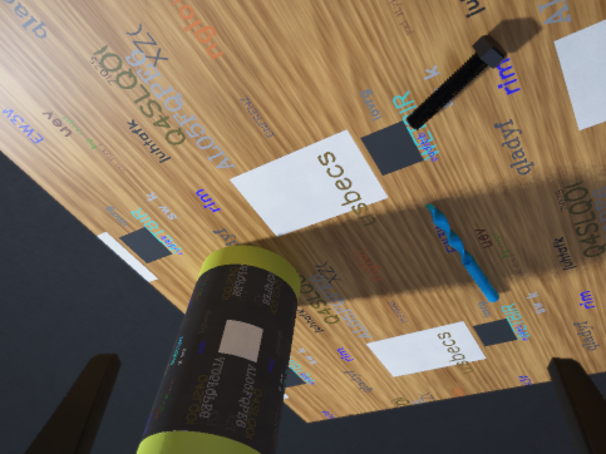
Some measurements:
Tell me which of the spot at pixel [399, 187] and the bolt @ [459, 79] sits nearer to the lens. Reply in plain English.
Of the two, the spot at pixel [399, 187] and the bolt @ [459, 79], the one nearest the camera is the bolt @ [459, 79].
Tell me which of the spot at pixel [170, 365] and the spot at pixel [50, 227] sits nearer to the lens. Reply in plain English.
Of the two, the spot at pixel [170, 365] and the spot at pixel [50, 227], the one nearest the camera is the spot at pixel [170, 365].
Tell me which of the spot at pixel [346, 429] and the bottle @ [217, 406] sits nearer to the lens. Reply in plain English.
Of the two, the spot at pixel [346, 429] and the bottle @ [217, 406], the one nearest the camera is the bottle @ [217, 406].
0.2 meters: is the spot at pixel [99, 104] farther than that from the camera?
Yep
